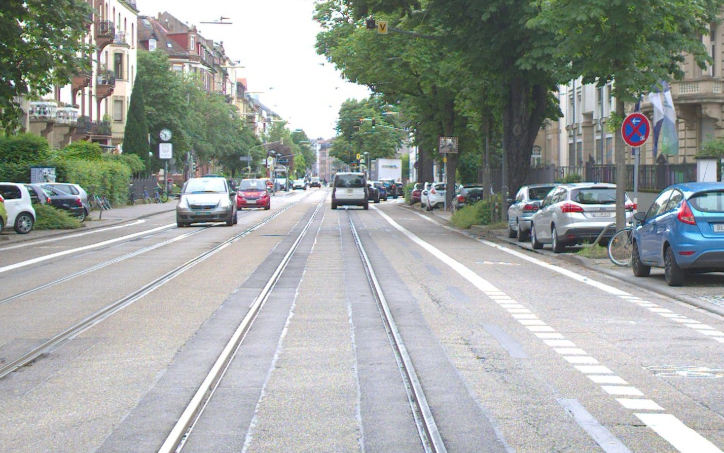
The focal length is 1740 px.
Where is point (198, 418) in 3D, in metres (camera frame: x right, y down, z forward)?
(-1.01, 1.18, 10.83)

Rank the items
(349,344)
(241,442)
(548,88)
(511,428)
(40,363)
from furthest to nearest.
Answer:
(548,88), (349,344), (40,363), (511,428), (241,442)

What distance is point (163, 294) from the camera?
869 inches

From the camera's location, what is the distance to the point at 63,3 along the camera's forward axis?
49.3 metres

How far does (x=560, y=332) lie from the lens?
681 inches

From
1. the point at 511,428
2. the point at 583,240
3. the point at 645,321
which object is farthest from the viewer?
the point at 583,240

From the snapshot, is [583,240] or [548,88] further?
[548,88]

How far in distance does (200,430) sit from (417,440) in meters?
1.36

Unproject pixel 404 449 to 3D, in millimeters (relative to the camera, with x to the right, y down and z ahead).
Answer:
(234, 1211, 9507)

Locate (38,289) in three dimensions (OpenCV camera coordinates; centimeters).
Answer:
(-431, 83, 2332)

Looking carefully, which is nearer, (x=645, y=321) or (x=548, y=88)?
(x=645, y=321)

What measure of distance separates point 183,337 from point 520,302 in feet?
19.1

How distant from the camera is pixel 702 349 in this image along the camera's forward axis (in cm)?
1592

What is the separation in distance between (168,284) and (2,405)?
1287 cm

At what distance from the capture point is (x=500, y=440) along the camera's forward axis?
1001 cm

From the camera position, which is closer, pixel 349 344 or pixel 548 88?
pixel 349 344

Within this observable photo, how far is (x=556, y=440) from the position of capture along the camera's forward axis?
33.1 ft

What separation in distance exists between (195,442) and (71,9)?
39996mm

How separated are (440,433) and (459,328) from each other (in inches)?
281

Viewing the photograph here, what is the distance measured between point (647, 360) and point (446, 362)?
1899 millimetres

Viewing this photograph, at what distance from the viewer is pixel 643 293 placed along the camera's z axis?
23.2m

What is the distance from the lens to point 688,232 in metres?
24.3

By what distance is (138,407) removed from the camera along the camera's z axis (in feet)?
36.8
